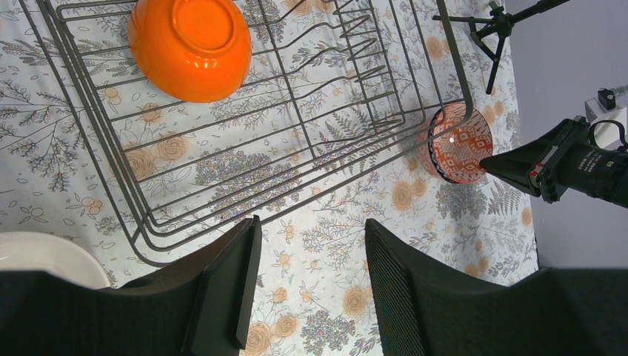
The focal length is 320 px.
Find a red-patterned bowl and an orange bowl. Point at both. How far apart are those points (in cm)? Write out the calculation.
Red-patterned bowl: pixel (463, 146), depth ≈ 49.3 cm
Orange bowl: pixel (188, 33), depth ≈ 27.1 cm
Offset in the image plane ≈ 34.6 cm
Depth offset = 49.3 - 27.1 = 22.2 cm
Total distance = √(offset in the image plane² + depth offset²) = √(34.6² + 22.2²) = 41.1 cm
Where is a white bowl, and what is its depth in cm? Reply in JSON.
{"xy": [33, 251], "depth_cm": 26.7}
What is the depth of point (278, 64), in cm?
39.7
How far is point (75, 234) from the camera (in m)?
0.289
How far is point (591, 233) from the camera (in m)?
0.666
